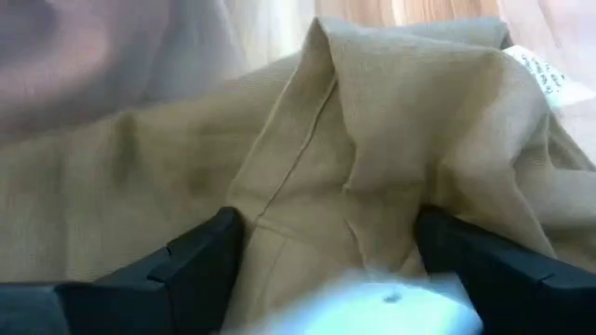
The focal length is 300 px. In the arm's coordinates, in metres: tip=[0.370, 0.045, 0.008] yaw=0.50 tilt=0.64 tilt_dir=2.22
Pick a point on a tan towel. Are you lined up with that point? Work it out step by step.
Tan towel: pixel (373, 167)
Going straight down, the gripper lands at: (328, 222)
Gap right in the picture ≈ 0.015 m
Gap up in the picture ≈ 0.013 m
Picture right, in the arm's axes = (cos(yaw), sin(yaw)) = (cos(0.50), sin(0.50)) = (0.878, 0.479)
Picture up, in the arm's axes = (-sin(yaw), cos(yaw)) = (-0.479, 0.878)
Move = gap right * picture right + gap up * picture up = 0.015 * (0.878, 0.479) + 0.013 * (-0.479, 0.878) = (0.007, 0.019) m
New position = tip + move = (0.370, 0.045) + (0.007, 0.019) = (0.377, 0.064) m
Length of the move = sqrt(0.007^2 + 0.019^2) = 0.02025 m
Lined up (within 0.02 m)? 0.02025 >= 0.02, so no
